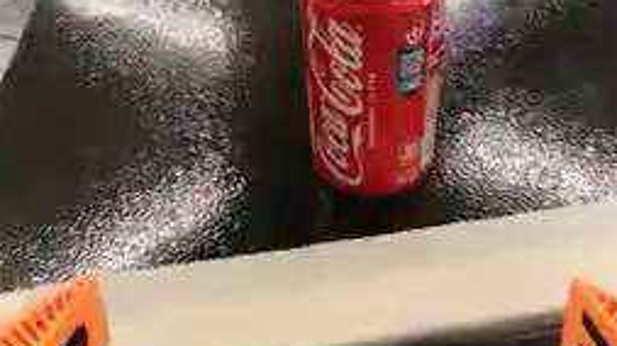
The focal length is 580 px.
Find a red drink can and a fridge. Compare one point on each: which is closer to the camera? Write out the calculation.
Red drink can: at (371, 67), depth ≈ 22.3 cm
Fridge: at (101, 113), depth ≈ 33.4 cm
Comparison: 22.3 < 33.4
Answer: red drink can
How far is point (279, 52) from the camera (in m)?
0.376
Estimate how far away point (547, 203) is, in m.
0.270
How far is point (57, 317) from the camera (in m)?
0.154
